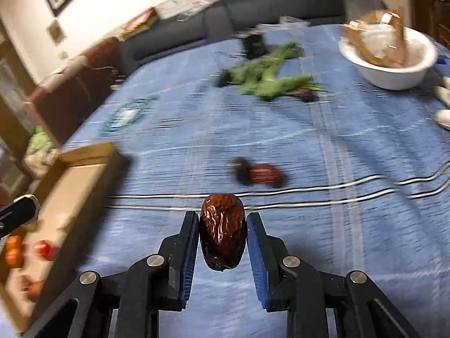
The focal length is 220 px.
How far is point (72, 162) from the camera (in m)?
0.378
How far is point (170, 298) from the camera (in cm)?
6.4
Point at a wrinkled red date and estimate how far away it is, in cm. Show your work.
Position in the image: (222, 231)
Edges: (222, 193), (222, 271)
Size in the image = 271 − 193 = 78 px
Physical size ≈ 4.3 cm
Distance from the camera = focal length × physical size / size in the image = 220 × 4.3 / 78 = 12.1 cm
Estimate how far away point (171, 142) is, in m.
0.315
